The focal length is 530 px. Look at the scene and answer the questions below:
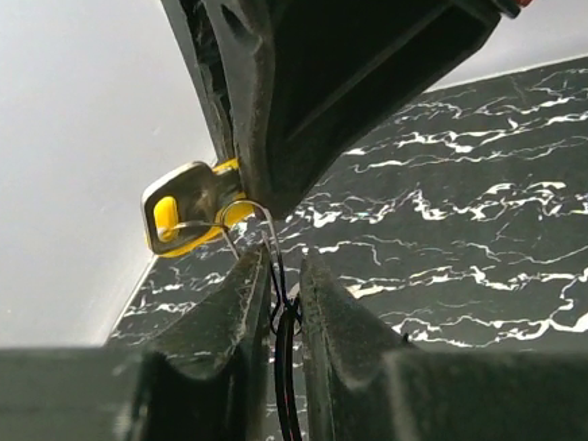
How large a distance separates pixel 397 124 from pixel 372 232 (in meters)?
0.20

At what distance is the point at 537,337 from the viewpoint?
1.451 feet

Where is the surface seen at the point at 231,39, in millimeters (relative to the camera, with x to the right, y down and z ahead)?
(-11, -32, 91)

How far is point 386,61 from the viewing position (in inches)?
4.51

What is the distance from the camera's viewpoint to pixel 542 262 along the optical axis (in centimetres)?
48.5

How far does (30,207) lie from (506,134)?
2.038ft

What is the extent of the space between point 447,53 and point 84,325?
74.7 centimetres

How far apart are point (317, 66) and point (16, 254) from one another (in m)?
0.70

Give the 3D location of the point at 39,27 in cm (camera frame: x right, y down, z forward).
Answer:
(-35.9, -27.2, 72.8)

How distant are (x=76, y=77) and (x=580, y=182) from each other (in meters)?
0.68

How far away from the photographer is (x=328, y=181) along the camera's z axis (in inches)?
29.00

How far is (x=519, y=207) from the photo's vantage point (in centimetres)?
54.0

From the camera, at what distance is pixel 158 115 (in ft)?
2.94

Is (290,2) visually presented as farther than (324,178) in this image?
No

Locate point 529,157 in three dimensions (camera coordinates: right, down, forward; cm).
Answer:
(26.0, -7.0, 57.9)

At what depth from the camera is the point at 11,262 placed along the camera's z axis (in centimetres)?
68.6

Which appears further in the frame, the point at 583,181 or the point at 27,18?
the point at 27,18

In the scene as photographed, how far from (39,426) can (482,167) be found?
0.62 metres

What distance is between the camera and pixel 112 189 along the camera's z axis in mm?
816

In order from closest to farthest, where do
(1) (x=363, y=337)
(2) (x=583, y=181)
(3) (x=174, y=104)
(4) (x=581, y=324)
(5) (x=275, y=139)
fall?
(1) (x=363, y=337) < (5) (x=275, y=139) < (4) (x=581, y=324) < (2) (x=583, y=181) < (3) (x=174, y=104)

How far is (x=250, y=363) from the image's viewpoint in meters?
0.08

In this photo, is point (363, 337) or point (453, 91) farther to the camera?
point (453, 91)

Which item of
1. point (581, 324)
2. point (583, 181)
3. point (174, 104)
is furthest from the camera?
point (174, 104)
